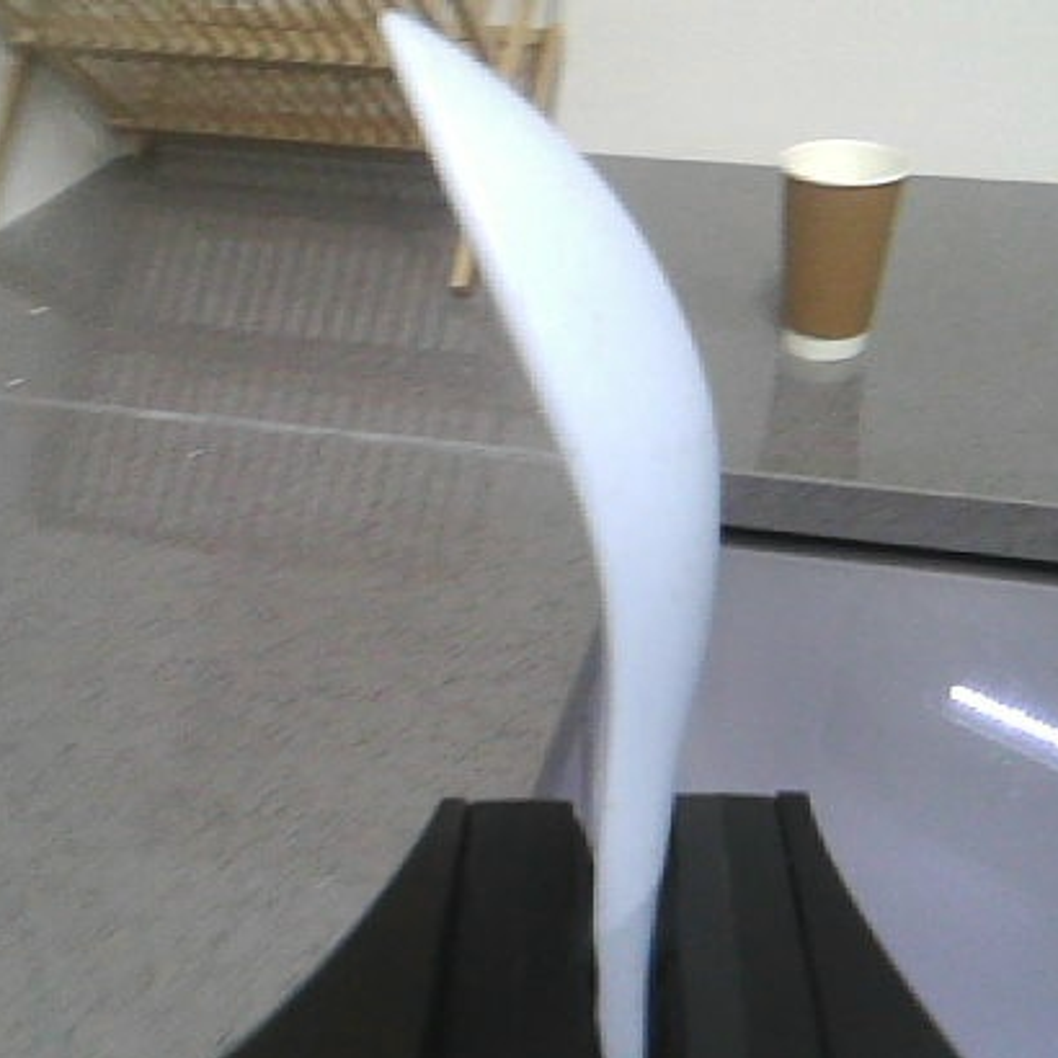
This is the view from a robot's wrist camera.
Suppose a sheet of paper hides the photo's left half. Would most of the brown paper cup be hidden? no
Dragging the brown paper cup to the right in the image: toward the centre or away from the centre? away from the centre
